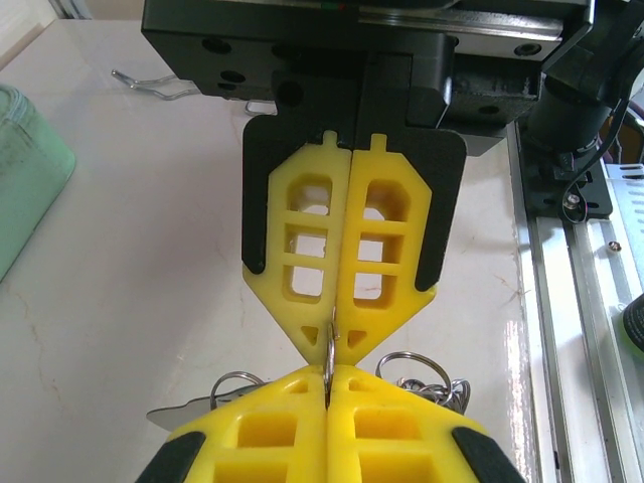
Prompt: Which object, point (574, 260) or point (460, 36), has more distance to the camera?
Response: point (574, 260)

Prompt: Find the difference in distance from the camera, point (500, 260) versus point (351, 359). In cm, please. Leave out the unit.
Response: 22.6

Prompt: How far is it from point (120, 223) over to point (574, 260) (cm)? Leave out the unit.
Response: 41.8

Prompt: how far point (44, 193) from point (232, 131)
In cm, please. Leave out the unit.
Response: 20.4

